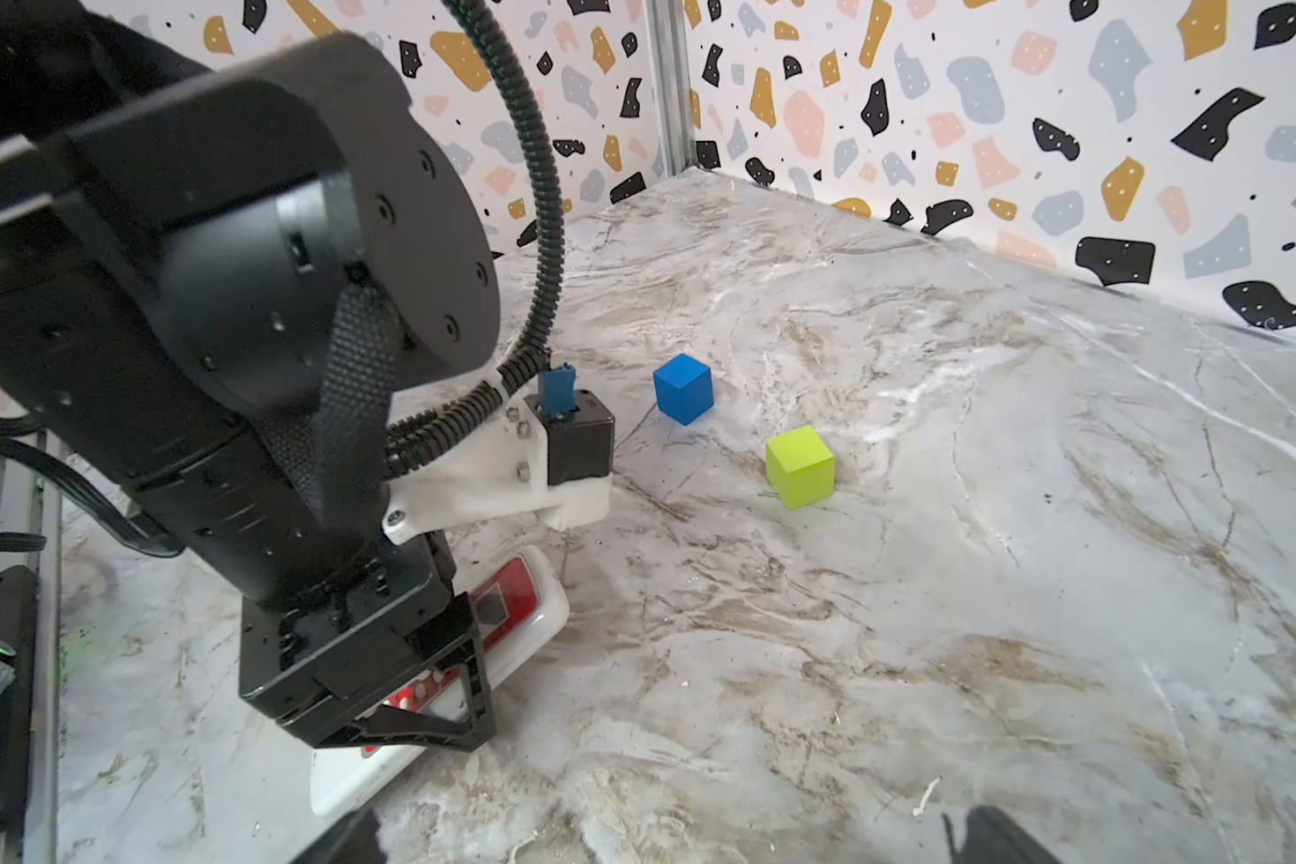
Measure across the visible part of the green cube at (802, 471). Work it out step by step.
True size ≈ 4.0 cm
Edges: (788, 432), (813, 501)
Apparent size = √((813 - 788)² + (501 - 432)²) = 73 px
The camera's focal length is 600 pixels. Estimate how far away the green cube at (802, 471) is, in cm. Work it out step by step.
Distance = focal length × true size / apparent size = 600 × 4.0 / 73 = 32.9 cm
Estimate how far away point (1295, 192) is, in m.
0.386
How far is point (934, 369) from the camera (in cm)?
42.1
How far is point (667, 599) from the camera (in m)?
0.319
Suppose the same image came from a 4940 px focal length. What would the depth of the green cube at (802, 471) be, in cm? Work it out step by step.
Distance = focal length × true size / apparent size = 4940 × 4.0 / 73 = 270.7 cm
